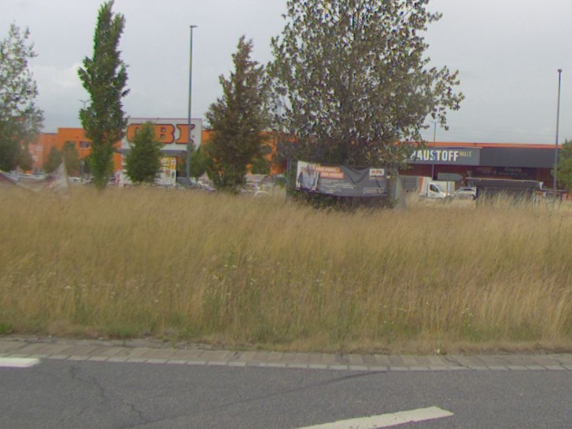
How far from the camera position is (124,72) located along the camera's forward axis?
84.6 feet

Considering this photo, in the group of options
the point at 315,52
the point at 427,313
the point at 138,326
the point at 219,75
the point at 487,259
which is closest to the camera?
the point at 138,326

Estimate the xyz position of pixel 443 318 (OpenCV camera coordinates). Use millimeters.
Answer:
(1865, 1186, 8534)

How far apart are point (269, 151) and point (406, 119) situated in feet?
15.1

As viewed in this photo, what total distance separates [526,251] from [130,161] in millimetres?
35217

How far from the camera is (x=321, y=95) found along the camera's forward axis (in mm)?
22435

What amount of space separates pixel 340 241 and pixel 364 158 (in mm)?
13948

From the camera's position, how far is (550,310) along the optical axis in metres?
8.41

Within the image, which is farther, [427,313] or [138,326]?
[427,313]

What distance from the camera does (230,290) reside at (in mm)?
9727

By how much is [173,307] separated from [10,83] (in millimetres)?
24209

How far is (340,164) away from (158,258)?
483 inches

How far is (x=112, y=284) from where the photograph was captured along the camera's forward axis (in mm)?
11035

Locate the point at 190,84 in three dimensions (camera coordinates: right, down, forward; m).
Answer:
(-4.94, -6.64, 39.44)

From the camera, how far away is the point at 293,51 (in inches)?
935

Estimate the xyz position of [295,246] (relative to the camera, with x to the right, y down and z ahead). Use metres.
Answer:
(0.17, 0.51, 12.28)

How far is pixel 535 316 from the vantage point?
818 cm

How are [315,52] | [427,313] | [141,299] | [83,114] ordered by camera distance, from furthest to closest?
1. [83,114]
2. [315,52]
3. [141,299]
4. [427,313]

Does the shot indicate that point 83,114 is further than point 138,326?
Yes

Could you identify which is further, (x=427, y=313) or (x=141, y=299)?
(x=141, y=299)

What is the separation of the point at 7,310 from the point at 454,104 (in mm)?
19082

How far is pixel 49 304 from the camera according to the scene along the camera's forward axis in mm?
8741

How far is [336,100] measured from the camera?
24097mm
